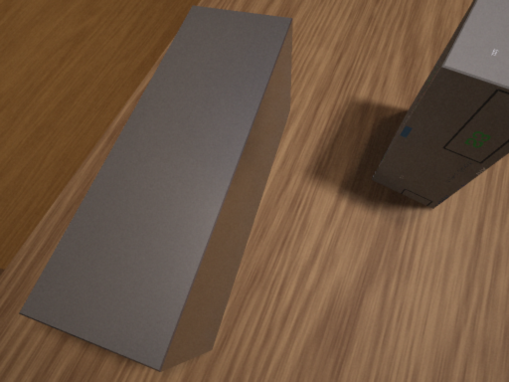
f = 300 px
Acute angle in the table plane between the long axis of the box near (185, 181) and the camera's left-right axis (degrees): 72
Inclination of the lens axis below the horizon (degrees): 66
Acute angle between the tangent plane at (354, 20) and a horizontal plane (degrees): 0
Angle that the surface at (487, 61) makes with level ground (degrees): 0
